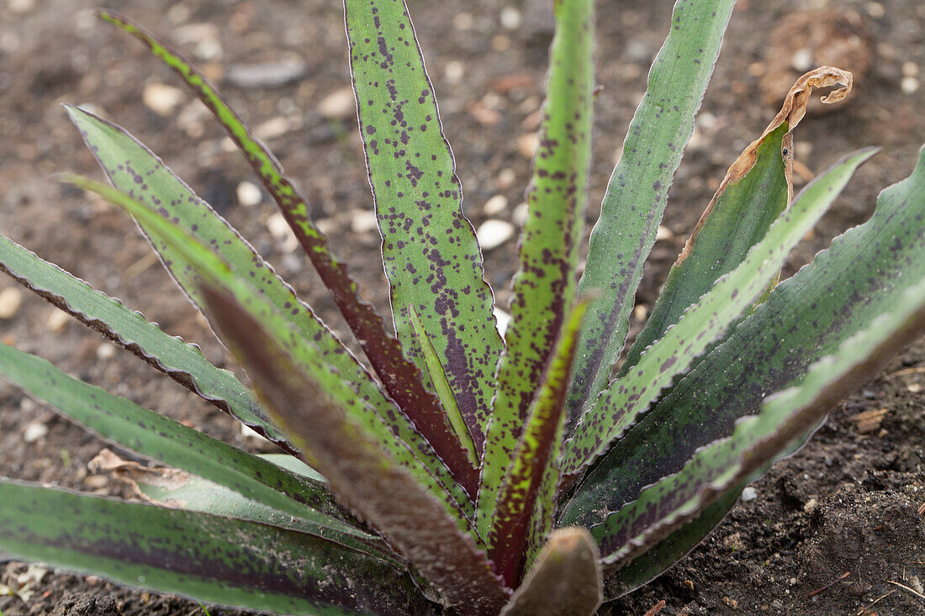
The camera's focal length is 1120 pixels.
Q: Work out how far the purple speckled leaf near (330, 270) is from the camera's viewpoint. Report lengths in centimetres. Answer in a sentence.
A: From the viewpoint of this photo, the purple speckled leaf near (330, 270) is 43.9 cm away.
